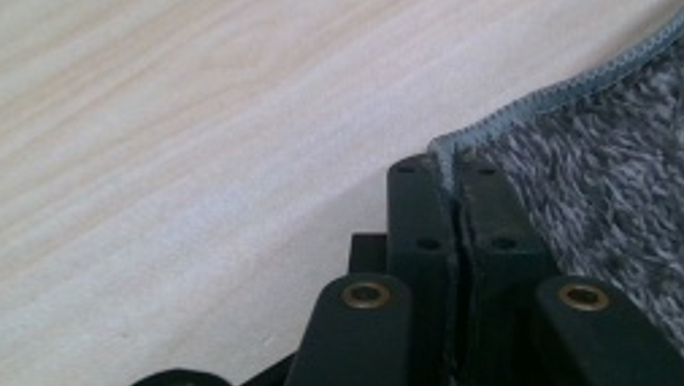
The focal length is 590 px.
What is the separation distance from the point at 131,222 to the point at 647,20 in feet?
0.439

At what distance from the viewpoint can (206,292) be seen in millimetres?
128

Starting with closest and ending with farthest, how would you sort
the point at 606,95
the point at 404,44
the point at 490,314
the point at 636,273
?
the point at 490,314 < the point at 636,273 < the point at 606,95 < the point at 404,44

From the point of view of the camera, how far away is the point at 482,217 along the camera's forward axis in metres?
0.087

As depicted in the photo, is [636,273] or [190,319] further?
[190,319]

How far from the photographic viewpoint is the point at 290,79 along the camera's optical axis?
0.475 feet

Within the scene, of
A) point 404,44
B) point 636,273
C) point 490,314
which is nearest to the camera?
point 490,314

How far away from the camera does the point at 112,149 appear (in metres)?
0.142

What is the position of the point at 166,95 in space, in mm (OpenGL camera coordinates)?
(-42, 24, -146)

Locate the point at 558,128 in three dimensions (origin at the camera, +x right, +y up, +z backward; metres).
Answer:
(0.046, 0.014, -0.122)

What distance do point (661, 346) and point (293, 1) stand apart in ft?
0.402

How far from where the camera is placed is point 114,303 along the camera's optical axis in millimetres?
129

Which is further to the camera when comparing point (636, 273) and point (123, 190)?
point (123, 190)

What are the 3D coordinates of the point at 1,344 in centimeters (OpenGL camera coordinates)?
(-7.0, -3.1, -12.9)

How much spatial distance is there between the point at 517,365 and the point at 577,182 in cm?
4.9

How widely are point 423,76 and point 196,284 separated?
7.1 centimetres

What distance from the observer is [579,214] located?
110 millimetres

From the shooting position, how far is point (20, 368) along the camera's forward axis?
126 millimetres

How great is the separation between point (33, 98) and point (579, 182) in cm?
12.9

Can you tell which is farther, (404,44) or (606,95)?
(404,44)

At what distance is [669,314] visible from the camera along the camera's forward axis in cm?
9.7

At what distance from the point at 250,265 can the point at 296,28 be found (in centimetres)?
6.2

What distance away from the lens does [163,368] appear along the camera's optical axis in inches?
4.86
